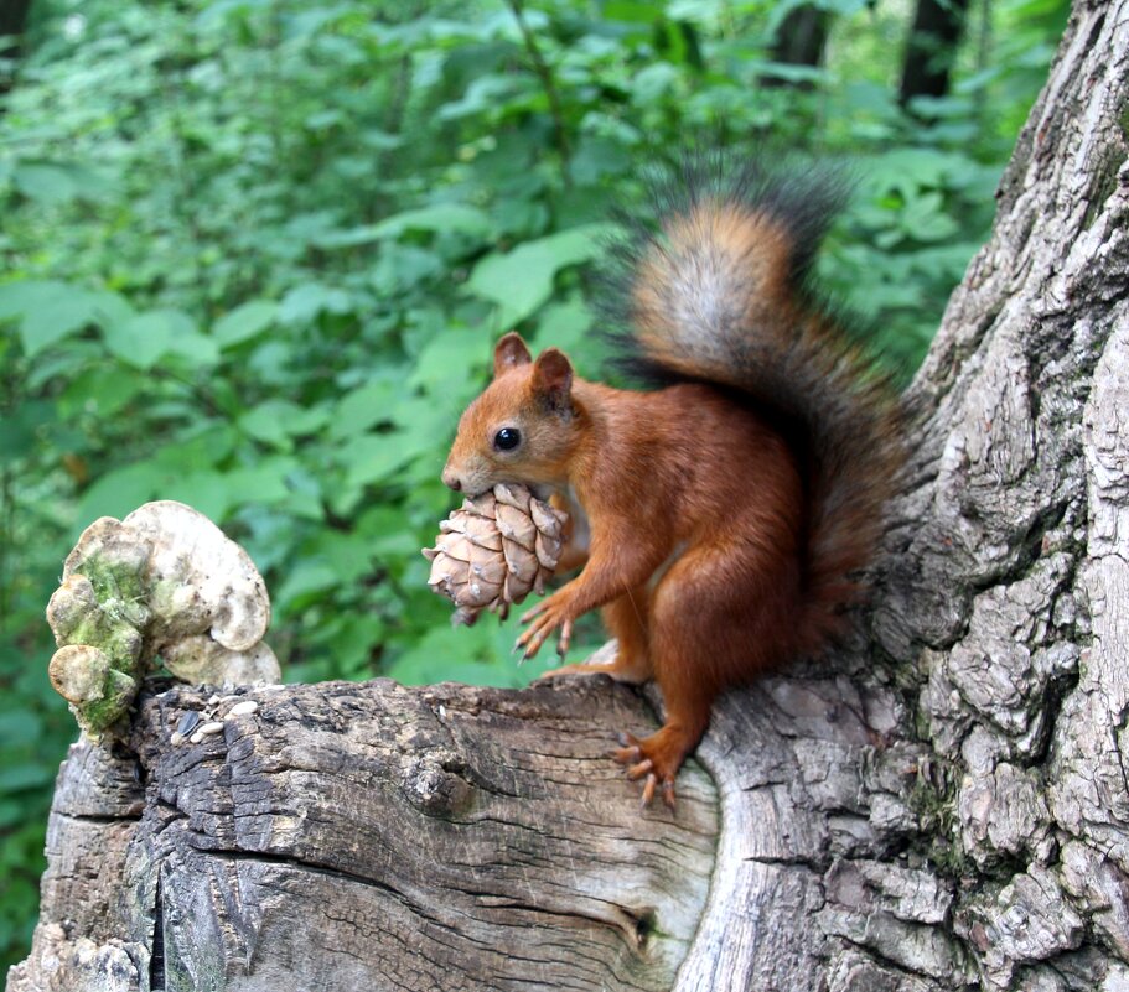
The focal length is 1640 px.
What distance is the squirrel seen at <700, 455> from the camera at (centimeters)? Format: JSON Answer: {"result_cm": 64.2}
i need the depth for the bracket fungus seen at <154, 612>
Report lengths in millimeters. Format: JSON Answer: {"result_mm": 559}
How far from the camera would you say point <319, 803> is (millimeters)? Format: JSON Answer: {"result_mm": 521}
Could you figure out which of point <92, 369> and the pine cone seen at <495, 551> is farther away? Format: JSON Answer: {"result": "point <92, 369>"}
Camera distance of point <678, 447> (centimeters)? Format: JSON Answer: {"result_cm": 64.4}
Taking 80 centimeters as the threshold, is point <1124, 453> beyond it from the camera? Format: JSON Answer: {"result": false}
